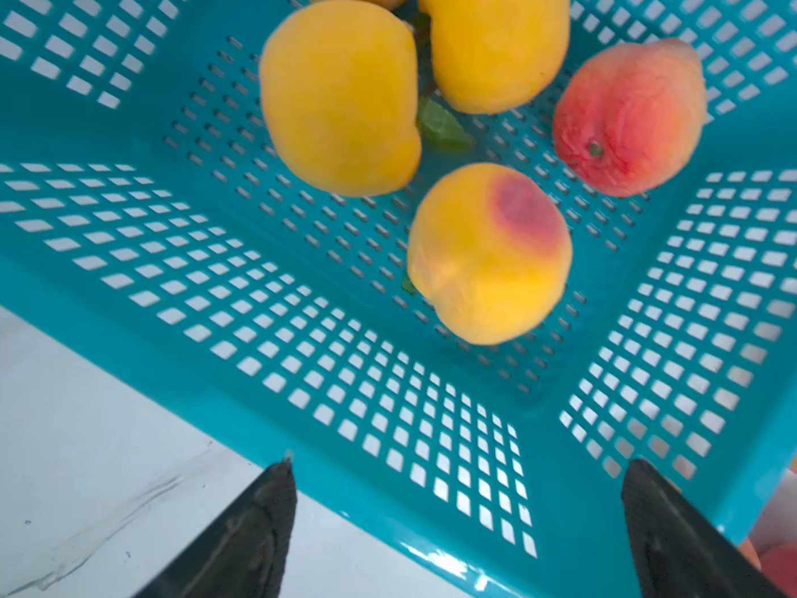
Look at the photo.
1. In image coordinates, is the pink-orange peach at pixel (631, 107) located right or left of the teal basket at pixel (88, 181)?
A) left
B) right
B)
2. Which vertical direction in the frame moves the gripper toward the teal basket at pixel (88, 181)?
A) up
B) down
A)
